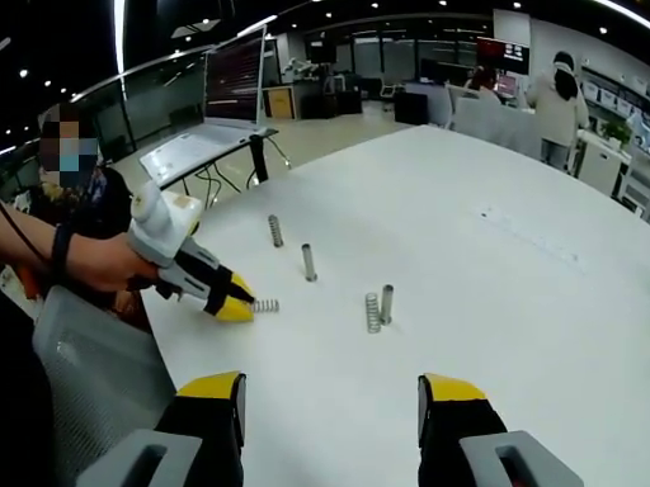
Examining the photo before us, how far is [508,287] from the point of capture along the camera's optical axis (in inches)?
12.80

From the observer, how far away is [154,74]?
402.0cm

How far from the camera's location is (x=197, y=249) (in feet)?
1.048

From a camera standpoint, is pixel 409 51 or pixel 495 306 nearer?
pixel 495 306

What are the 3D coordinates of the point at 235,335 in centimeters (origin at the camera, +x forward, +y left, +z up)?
(31.3, 11.4, -11.5)

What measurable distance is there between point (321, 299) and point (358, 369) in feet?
0.367

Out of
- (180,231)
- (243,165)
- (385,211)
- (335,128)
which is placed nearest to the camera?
(180,231)

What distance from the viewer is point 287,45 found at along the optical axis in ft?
15.083

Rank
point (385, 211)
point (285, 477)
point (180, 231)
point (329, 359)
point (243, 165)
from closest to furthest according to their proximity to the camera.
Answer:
point (285, 477) < point (180, 231) < point (329, 359) < point (385, 211) < point (243, 165)

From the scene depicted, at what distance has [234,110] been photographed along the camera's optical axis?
576 mm

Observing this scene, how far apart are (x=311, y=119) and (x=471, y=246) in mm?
4845

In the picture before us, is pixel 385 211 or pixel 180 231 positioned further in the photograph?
pixel 385 211

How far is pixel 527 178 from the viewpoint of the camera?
0.618 metres

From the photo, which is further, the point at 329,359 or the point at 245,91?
the point at 245,91

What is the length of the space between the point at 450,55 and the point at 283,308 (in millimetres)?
5915

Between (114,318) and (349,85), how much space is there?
18.334ft

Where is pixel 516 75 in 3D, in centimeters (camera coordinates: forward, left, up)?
(202.9, -216.7, 198.4)

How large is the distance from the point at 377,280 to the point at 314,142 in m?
3.380

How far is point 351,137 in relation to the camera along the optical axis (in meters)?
3.485

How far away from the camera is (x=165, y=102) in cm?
447.6

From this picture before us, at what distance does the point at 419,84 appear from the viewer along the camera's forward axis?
3821mm

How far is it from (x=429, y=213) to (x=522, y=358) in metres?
0.320

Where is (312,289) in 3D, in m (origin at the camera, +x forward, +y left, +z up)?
(0.365, 0.017, -0.063)
